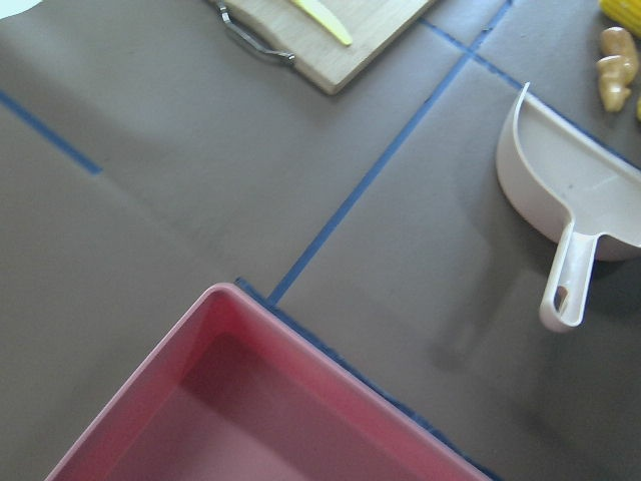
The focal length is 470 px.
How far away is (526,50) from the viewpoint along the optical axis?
0.601 metres

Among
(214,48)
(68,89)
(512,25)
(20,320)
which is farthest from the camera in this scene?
(512,25)

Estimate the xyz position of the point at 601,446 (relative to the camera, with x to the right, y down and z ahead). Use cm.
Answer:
(25.9, 18.7, 42.7)

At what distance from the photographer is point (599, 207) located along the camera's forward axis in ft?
1.727

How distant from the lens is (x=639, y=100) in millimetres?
598

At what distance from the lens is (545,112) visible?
558 millimetres

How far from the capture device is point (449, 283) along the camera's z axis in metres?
0.462

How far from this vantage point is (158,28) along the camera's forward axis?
51.8cm

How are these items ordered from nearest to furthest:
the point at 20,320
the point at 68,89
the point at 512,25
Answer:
the point at 20,320, the point at 68,89, the point at 512,25

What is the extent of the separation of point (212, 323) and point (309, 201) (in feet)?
0.531

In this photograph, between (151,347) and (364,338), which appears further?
(364,338)

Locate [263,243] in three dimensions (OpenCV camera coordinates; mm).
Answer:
(-55, 0, 446)

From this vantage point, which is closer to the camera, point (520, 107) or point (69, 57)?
point (69, 57)

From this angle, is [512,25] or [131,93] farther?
[512,25]

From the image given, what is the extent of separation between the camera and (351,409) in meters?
0.383

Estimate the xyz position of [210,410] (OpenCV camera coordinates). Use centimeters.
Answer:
(-9.1, 13.9, 38.7)

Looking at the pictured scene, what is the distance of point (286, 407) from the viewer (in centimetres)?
39.5

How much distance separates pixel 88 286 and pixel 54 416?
4.24 inches

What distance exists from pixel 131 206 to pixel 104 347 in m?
0.130

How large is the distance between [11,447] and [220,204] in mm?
259

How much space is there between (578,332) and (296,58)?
1.356 feet

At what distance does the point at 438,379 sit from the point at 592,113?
39.9cm

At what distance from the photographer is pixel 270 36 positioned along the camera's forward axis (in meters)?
0.524
